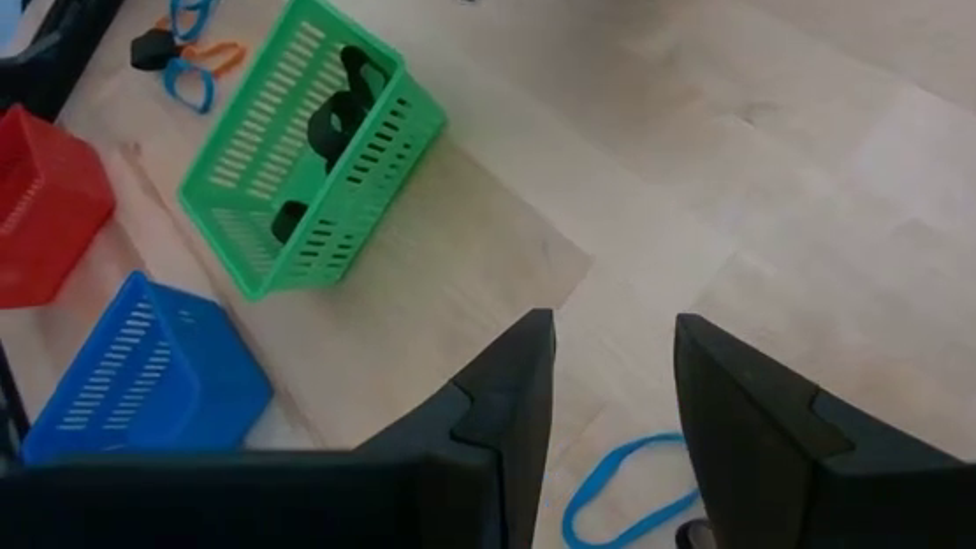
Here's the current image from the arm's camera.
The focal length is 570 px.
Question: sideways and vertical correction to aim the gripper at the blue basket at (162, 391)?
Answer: In the plane perpendicular to the gripper's axis, the tool must move to align with the blue basket at (162, 391) by 11.6 inches to the left and 7.4 inches down.

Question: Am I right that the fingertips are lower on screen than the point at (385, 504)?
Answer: No.

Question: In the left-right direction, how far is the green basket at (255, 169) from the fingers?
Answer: The lateral offset of the green basket at (255, 169) from the gripper fingertips is 8.3 inches to the left.

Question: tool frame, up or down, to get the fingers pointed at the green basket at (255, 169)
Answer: To aim directly at the green basket at (255, 169), the end effector must shift, in its own frame, down.

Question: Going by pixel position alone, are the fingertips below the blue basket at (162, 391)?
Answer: No.

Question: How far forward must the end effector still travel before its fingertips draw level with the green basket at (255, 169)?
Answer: Along the tool axis, the green basket at (255, 169) sits beyond the tool tip by 10.3 inches.

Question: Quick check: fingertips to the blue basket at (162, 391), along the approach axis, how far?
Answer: For the fingertips to be even with the blue basket at (162, 391), the arm must advance 9.4 inches.

